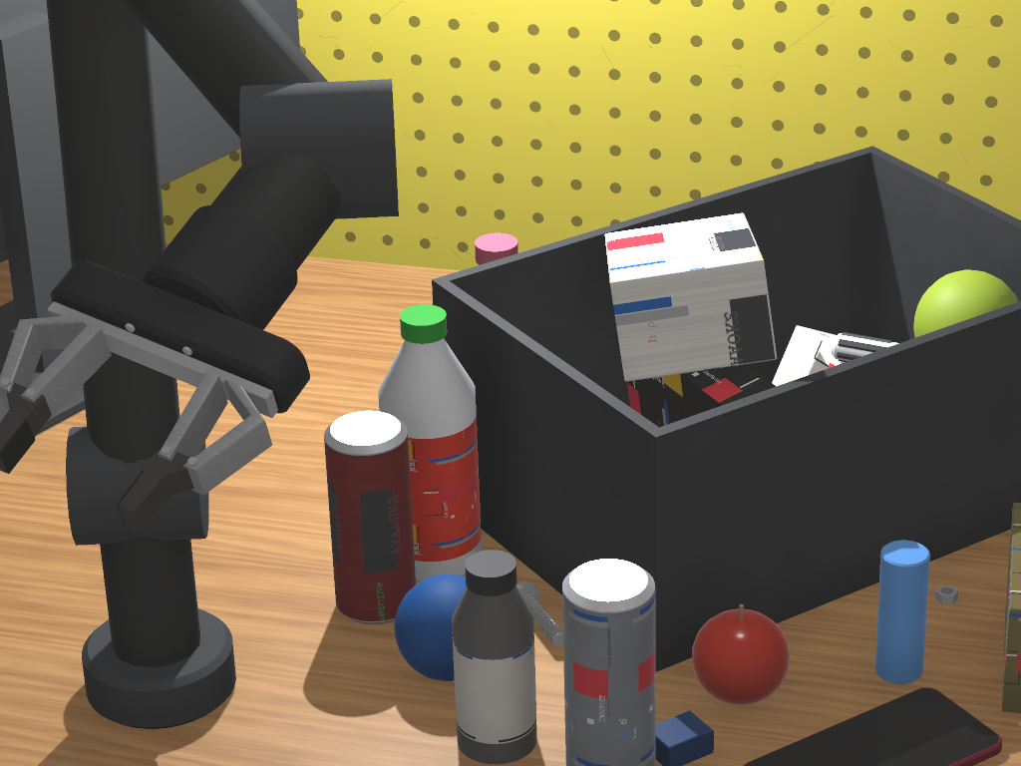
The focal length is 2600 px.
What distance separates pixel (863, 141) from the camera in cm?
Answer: 210 cm
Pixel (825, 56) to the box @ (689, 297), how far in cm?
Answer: 51 cm
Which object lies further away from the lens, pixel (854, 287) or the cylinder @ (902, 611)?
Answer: pixel (854, 287)
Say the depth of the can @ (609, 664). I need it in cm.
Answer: 148 cm
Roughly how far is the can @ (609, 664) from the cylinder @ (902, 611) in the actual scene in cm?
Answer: 21 cm
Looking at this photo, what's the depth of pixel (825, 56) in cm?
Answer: 207 cm
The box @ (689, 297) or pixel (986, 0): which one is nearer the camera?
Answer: the box @ (689, 297)
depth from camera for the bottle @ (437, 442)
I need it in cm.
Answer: 168 cm
